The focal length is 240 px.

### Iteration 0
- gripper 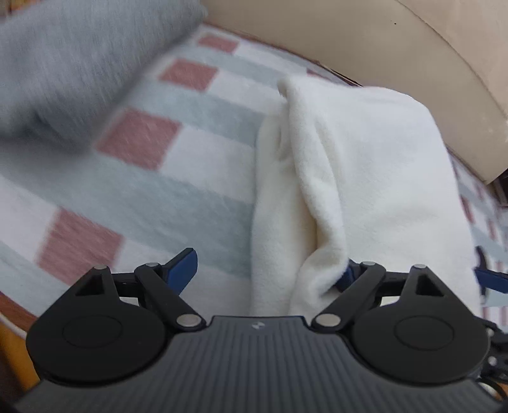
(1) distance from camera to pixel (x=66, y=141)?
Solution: 0.156 metres
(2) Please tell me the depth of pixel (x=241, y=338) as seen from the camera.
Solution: 0.054 metres

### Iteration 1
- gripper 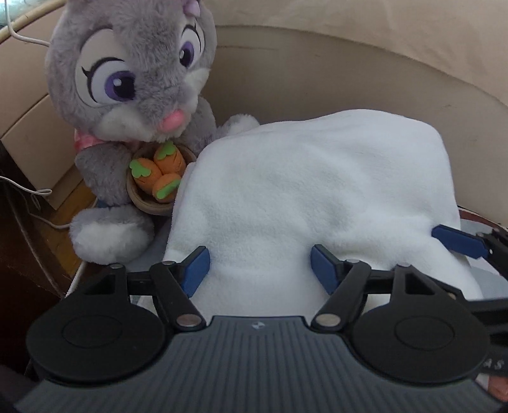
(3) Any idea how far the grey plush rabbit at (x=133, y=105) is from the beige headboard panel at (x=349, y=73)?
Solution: 0.267 metres
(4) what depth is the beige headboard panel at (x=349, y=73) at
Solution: 0.265 metres
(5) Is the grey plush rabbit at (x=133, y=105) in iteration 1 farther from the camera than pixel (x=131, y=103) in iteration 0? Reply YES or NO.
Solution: NO
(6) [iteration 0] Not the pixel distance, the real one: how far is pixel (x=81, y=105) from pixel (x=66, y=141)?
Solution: 0.035 metres
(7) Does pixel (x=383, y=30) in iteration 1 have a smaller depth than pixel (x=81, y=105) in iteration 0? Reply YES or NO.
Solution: NO
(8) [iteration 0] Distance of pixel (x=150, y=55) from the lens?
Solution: 0.229 metres
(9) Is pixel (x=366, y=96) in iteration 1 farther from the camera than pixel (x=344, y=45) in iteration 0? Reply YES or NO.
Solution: NO
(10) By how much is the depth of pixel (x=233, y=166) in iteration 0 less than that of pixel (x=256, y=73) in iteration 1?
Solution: 0.097 metres
